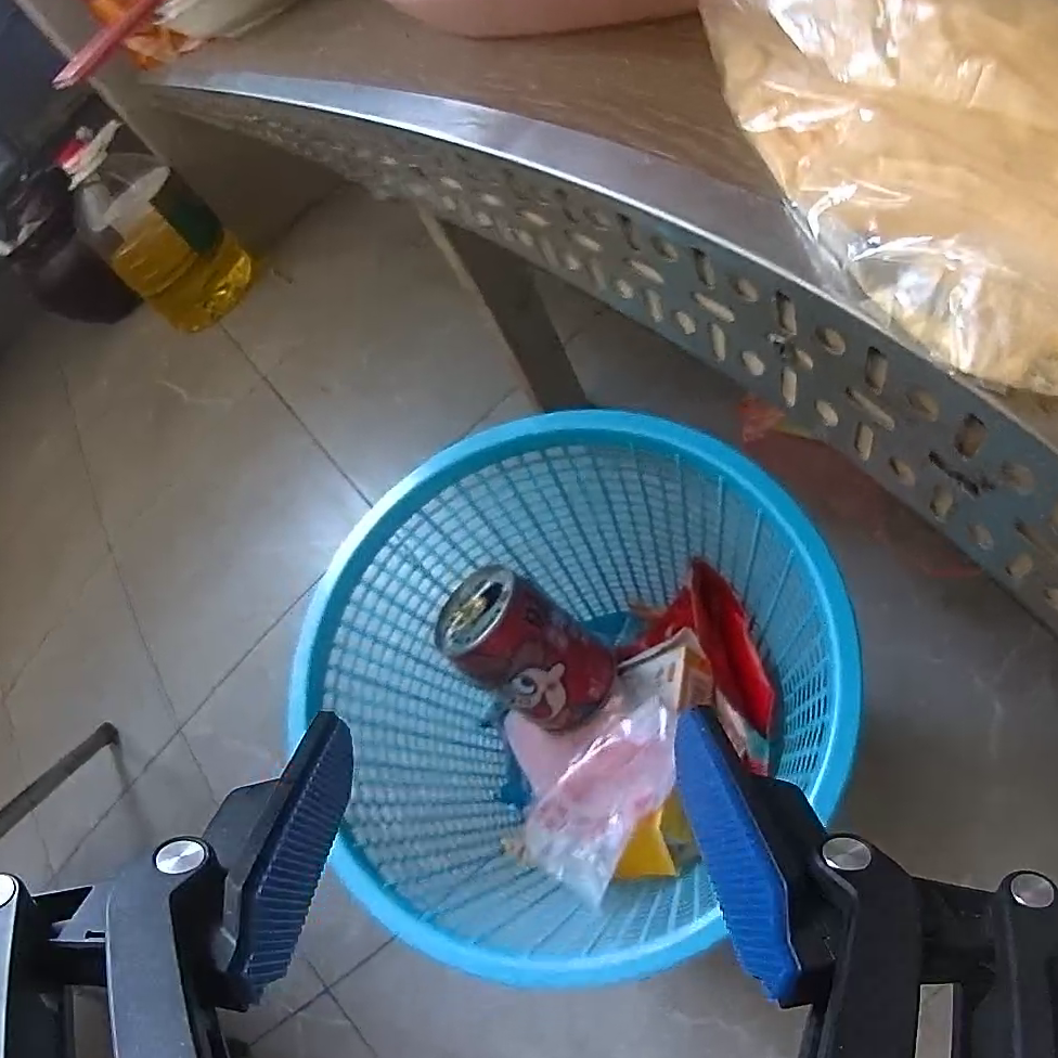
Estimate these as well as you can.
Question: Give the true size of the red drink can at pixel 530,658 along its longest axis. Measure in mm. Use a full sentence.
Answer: The physical length of the red drink can at pixel 530,658 comes to roughly 107 mm.

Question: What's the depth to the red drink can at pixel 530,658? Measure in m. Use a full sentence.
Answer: The camera is separated from the red drink can at pixel 530,658 by 0.35 m.

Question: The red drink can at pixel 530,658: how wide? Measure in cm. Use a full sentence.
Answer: The width of the red drink can at pixel 530,658 is 6 cm.

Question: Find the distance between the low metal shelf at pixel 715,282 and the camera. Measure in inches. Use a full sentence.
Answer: Measured from the camera, the low metal shelf at pixel 715,282 is 6 in away.

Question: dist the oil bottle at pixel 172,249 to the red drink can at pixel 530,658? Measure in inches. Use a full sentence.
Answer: The Euclidean distance from the oil bottle at pixel 172,249 to the red drink can at pixel 530,658 measures 31 in.

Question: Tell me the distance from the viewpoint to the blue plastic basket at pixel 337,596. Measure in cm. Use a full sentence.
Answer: In camera coordinates, the blue plastic basket at pixel 337,596 has a depth of 33 cm.

